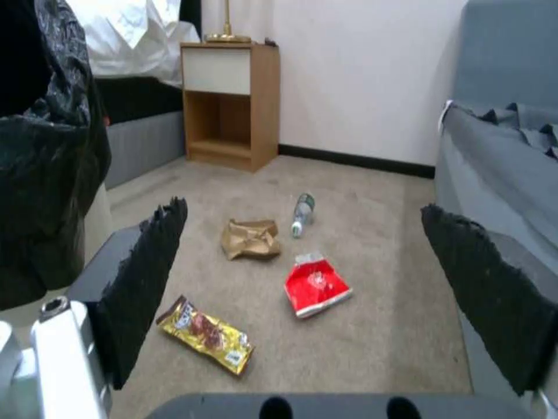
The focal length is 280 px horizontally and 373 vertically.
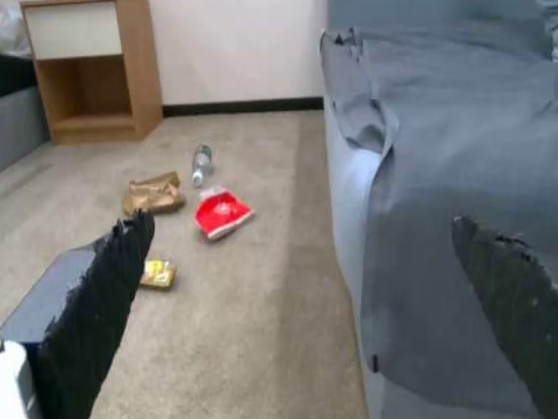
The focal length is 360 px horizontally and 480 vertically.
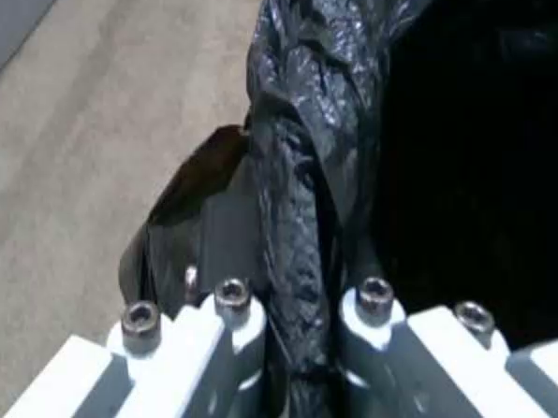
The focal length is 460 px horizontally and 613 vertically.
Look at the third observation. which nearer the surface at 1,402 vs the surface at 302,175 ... the surface at 302,175
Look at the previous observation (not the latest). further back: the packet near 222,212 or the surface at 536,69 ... the packet near 222,212
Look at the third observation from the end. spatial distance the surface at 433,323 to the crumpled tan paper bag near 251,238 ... 46.7 centimeters
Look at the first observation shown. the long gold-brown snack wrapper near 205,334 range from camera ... 55.2 centimeters
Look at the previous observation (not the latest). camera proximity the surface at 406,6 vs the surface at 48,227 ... the surface at 48,227
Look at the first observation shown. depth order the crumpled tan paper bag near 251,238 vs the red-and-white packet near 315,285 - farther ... the crumpled tan paper bag
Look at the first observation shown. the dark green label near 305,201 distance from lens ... 95.3 centimeters
